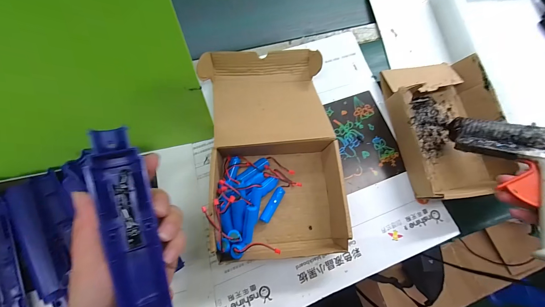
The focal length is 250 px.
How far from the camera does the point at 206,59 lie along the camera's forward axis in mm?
367

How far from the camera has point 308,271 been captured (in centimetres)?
33.0

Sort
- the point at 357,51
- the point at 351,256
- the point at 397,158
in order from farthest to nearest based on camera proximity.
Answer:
the point at 357,51
the point at 397,158
the point at 351,256

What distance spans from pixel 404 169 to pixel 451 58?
23.0cm

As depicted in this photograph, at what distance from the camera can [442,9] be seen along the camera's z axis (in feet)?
1.44

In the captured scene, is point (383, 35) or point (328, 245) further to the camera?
point (383, 35)

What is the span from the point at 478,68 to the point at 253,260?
0.45m

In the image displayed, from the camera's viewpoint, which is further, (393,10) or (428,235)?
(393,10)

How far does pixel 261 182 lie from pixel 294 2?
35.6 cm

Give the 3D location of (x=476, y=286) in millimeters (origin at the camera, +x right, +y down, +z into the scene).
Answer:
(573, 374, 695)

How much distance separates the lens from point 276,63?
0.40 metres

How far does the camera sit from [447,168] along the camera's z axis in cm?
39.2

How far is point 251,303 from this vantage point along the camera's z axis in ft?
1.03

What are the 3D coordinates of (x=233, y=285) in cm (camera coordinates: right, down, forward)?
(-5.0, 17.0, 32.1)

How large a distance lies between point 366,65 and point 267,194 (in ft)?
0.92

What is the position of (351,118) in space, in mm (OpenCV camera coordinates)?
(129, -57, 401)

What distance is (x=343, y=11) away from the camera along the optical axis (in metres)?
0.47

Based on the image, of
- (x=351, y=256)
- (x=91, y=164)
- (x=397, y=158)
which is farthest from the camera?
(x=397, y=158)

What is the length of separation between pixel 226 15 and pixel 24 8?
31.2cm

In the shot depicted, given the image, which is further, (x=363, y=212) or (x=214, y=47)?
(x=214, y=47)

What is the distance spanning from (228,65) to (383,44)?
0.908ft

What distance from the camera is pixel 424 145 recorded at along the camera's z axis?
1.301 ft

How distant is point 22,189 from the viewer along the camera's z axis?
0.31m
